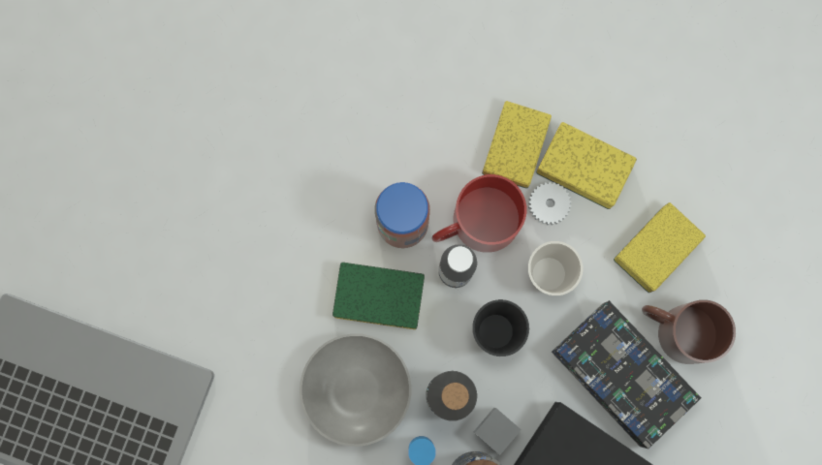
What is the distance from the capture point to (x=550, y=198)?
1601 mm

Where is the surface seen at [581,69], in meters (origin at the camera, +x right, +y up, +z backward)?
(0.232, 0.223, -1.639)

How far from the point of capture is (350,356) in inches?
62.23

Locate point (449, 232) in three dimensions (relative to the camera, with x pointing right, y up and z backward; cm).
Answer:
(4.9, -0.1, -153.4)

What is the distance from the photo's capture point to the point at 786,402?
1580 mm

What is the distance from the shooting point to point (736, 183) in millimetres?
1618

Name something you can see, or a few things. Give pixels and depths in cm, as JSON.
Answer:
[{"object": "block", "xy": [497, 430], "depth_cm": 153.3}, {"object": "sponge", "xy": [586, 166], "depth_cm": 158.4}]

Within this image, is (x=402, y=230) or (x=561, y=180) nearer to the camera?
(x=402, y=230)

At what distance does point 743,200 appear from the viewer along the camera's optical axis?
63.59 inches

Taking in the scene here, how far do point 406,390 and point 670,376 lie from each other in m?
0.337

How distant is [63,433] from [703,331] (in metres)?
0.847

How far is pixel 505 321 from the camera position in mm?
1589

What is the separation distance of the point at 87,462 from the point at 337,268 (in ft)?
1.342

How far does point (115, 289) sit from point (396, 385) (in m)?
0.395

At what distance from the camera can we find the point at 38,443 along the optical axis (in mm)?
1559

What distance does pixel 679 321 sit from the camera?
5.216 feet

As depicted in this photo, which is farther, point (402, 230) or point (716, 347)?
point (716, 347)
